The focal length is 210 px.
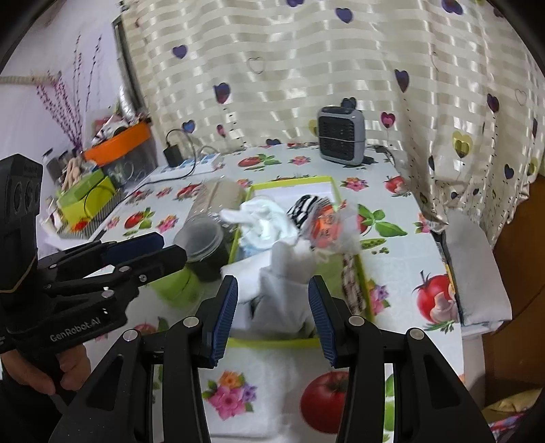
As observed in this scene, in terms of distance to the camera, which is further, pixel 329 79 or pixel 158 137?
pixel 158 137

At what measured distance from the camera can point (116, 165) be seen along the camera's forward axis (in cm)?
60.9

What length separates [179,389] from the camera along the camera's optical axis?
44mm

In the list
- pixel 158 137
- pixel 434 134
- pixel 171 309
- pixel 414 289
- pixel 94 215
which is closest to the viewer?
pixel 414 289

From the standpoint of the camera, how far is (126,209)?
52.0cm

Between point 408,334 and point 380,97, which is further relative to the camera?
point 380,97

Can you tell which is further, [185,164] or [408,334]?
[185,164]

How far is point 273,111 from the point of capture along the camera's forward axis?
1.759ft

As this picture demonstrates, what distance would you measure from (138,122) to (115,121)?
0.096 m

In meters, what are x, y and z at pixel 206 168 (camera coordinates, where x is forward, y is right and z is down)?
(0.563, -0.185, -0.172)

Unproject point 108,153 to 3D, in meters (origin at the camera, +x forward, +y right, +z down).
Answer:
(0.531, -0.566, -0.262)

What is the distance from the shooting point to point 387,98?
43.2 cm

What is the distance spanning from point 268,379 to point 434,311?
0.198 m

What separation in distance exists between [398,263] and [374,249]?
40 millimetres

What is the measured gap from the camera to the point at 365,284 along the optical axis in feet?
0.626

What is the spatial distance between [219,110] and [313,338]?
0.634 metres

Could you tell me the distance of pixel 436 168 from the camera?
0.408m

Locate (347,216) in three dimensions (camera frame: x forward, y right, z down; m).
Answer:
(0.241, 0.092, -0.015)

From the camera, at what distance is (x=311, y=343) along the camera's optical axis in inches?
6.86

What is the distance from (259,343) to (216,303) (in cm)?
11.5

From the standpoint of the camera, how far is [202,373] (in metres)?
0.180

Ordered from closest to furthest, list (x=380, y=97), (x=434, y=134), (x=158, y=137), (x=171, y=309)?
(x=171, y=309) < (x=434, y=134) < (x=380, y=97) < (x=158, y=137)

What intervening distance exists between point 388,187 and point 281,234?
277 millimetres
